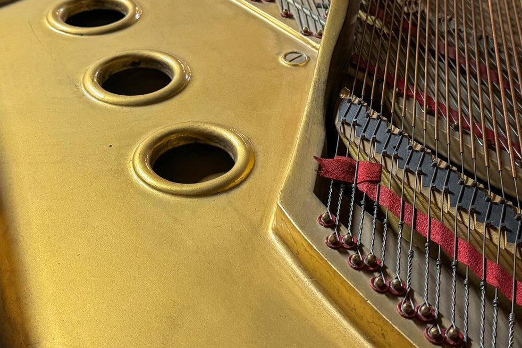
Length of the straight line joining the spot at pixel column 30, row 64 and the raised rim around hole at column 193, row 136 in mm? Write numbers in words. One hundred forty-one millimetres.
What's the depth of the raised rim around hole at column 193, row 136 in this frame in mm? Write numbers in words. Six hundred eighty-five millimetres.
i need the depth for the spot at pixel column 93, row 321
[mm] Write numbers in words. Five hundred sixty-eight millimetres.
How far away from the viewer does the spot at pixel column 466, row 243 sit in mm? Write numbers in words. Six hundred millimetres.
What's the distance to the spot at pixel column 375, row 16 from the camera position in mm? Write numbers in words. Seven hundred seventy-seven millimetres.
